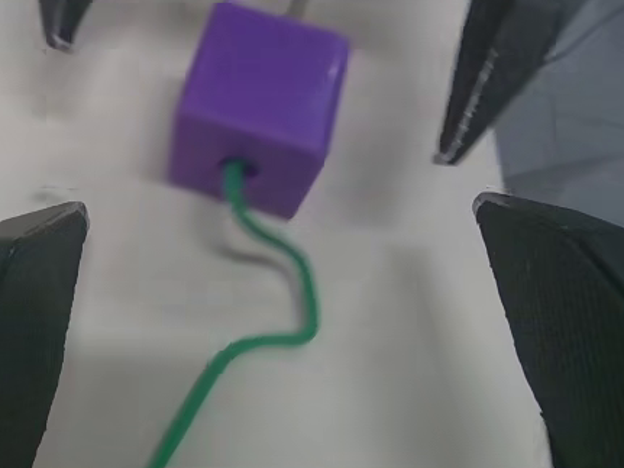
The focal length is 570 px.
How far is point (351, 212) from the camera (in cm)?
12.4
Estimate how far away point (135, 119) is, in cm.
12.8
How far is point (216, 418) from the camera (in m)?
0.100
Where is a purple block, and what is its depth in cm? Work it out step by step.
Location: (264, 106)
Edges: (184, 86), (332, 133)
Size in pixels = √((332 - 184)² + (133 - 86)²) = 155 px
Physical size ≈ 2.8 cm
Distance from the camera = focal length × physical size / size in pixels = 570 × 2.8 / 155 = 10.3 cm
